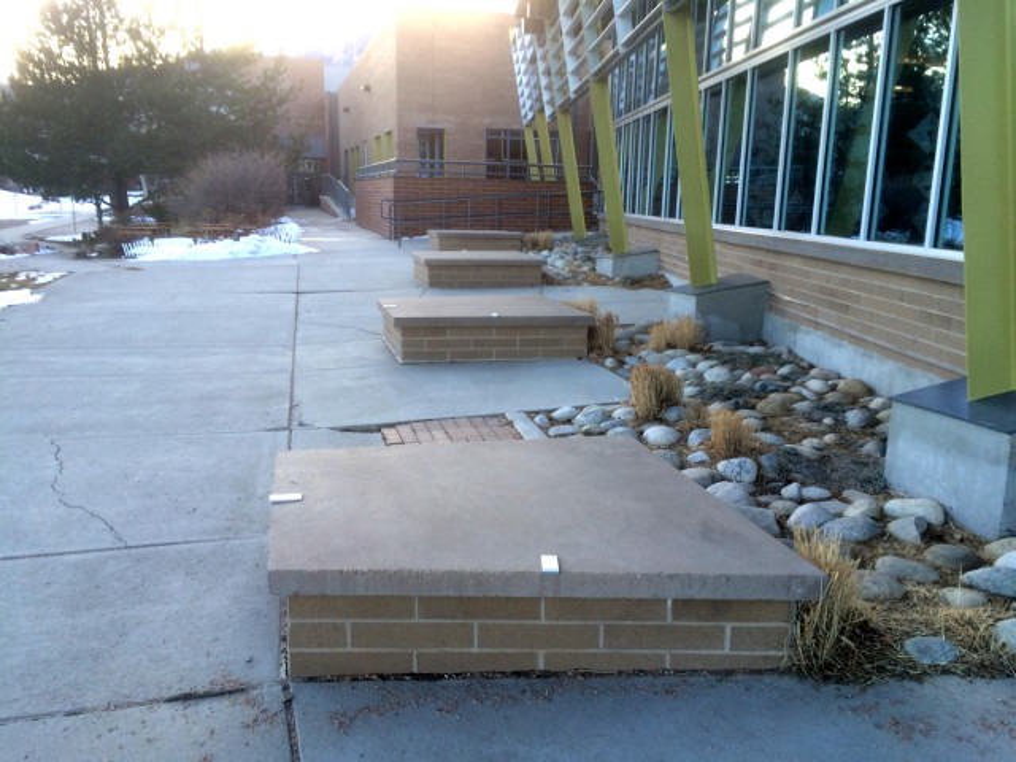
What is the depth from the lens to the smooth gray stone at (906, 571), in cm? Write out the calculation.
Opposite edges: (874, 563), (939, 578)
Real span parallel to the image plane ~ 29.2 cm
Apparent span = sqrt((939 - 874)**2 + (578 - 563)**2) = 67 px
Focal length ~ 900 px
Distance from the camera = focal length * real span / apparent span = 900 * 29.2 / 67 = 392.2 cm
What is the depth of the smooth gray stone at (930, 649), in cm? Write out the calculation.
Opposite edges: (903, 650), (958, 650)
Real span parallel to the image plane ~ 20.2 cm
Apparent span = 958 - 903 = 55 px
Distance from the camera = focal length * real span / apparent span = 900 * 20.2 / 55 = 330.5 cm
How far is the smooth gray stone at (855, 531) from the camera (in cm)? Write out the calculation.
Opposite edges: (820, 529), (882, 529)
Real span parallel to the image plane ~ 30.0 cm
Apparent span = 882 - 820 = 62 px
Distance from the camera = focal length * real span / apparent span = 900 * 30.0 / 62 = 435.5 cm
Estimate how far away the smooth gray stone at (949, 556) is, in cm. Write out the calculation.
Opposite edges: (923, 557), (981, 558)
Real span parallel to the image plane ~ 26.2 cm
Apparent span = sqrt((981 - 923)**2 + (558 - 557)**2) = 58 px
Distance from the camera = focal length * real span / apparent span = 900 * 26.2 / 58 = 406.6 cm
